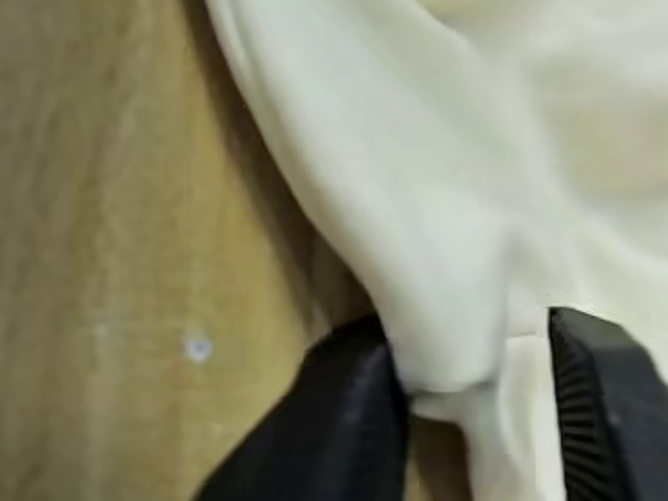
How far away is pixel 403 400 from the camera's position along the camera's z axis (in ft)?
0.247

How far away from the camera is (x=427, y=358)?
0.077 m

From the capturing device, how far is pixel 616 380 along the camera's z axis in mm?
63

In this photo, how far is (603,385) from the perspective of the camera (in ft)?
0.206

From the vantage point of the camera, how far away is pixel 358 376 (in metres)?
0.069
